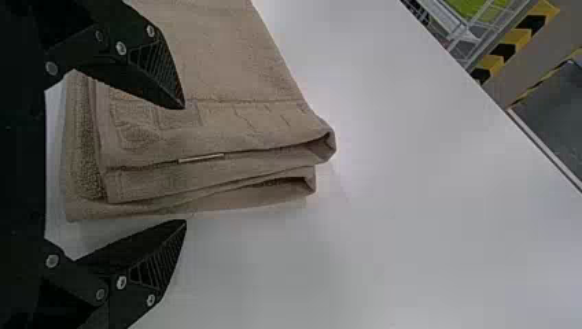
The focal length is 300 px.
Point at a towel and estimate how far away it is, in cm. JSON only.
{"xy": [225, 154], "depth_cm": 20.7}
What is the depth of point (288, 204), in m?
0.22
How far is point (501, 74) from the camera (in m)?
2.08
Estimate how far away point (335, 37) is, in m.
0.42
